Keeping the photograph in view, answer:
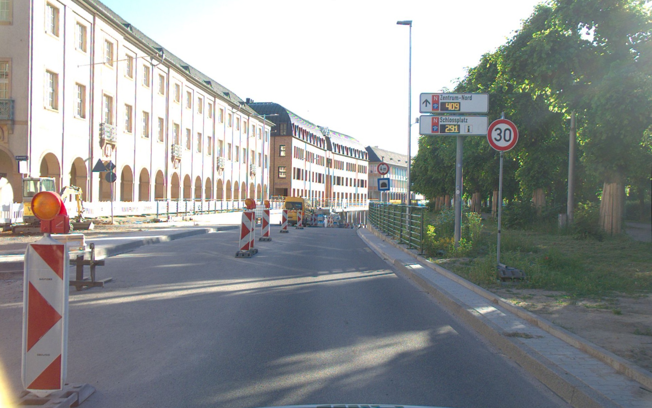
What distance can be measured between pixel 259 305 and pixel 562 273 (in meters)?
6.26

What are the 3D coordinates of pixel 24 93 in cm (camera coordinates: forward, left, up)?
(2913, 1631, 541)

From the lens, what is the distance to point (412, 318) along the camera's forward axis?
24.6ft

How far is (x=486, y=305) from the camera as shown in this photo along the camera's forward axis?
7.74 metres

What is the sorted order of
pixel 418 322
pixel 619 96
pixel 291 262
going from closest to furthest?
pixel 418 322, pixel 291 262, pixel 619 96

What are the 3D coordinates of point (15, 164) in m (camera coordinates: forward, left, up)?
(32.58, 18.78, 2.03)

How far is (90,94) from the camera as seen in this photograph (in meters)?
35.8

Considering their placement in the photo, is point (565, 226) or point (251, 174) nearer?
point (565, 226)

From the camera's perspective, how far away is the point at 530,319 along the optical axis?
6751 mm

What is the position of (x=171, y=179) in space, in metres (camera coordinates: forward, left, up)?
(51.05, 14.85, 1.88)

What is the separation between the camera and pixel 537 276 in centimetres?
937

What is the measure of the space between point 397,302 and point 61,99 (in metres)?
29.8

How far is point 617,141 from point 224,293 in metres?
15.9

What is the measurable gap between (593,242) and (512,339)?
1388 cm

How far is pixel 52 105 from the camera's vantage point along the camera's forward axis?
31.6 metres

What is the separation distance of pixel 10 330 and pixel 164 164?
45099 mm

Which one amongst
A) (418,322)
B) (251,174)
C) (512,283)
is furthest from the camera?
(251,174)

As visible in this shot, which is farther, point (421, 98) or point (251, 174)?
point (251, 174)

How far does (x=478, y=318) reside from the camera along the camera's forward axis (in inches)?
278

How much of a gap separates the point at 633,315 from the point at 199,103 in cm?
5719

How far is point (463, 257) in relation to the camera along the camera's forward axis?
547 inches

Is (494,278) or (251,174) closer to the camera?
(494,278)

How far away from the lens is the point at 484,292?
8.73 m
